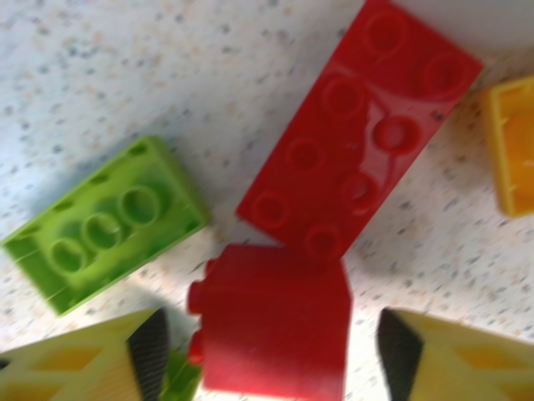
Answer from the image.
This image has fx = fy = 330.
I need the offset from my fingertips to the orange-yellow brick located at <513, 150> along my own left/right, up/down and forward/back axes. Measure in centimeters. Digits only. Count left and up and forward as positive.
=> (-5.6, +5.0, +0.6)
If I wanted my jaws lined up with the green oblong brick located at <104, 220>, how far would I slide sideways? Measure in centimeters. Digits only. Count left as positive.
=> +5.4
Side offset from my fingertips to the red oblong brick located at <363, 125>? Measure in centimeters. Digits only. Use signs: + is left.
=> -2.2
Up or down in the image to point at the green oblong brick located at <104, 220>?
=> up
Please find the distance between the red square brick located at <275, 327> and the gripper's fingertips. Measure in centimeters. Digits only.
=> 1.2
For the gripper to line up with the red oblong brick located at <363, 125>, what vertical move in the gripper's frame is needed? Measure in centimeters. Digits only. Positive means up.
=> +5.4
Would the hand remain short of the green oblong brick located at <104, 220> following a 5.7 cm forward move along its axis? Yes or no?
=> No
